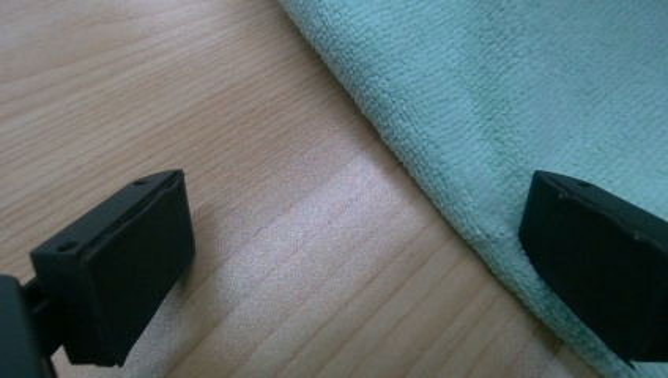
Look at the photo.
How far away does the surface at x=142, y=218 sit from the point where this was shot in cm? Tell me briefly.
I'd estimate 6.6 cm.
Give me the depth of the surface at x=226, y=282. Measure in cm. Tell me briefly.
Roughly 9.2 cm from the viewpoint.
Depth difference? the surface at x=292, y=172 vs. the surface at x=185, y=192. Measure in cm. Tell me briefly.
About 2.5 cm further away.
